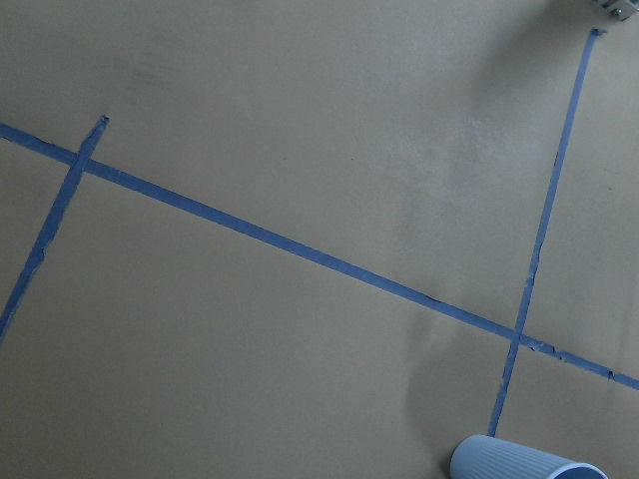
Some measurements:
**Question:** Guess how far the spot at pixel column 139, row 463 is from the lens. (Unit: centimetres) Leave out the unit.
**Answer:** 32.3

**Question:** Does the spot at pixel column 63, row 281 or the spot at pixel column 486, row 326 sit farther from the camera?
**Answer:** spot at pixel column 486, row 326

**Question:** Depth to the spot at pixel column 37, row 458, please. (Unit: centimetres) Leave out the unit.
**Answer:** 30.3

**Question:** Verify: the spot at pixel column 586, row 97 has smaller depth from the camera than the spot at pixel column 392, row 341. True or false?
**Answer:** false

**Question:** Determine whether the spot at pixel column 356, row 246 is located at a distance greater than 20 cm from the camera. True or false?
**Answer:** true

